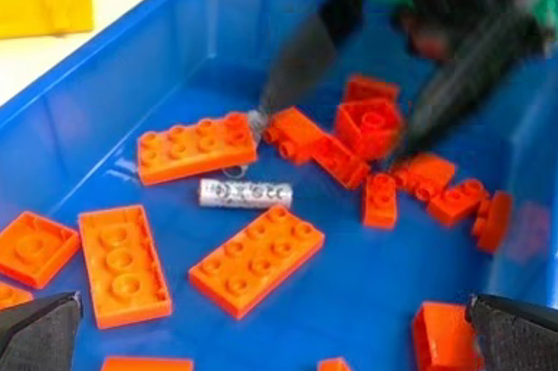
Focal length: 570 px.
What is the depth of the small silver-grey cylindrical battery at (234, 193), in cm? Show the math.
True span ≈ 4.5 cm
Endpoints: (198, 192), (290, 196)
Span in pixels = √((290 − 198)² + (196 − 192)²) = 92 px
Depth = focal length × true span / span in pixels = 570 × 4.5 / 92 = 27.9 cm
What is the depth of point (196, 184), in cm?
29.4
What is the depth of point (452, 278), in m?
0.258
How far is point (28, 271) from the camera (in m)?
0.240
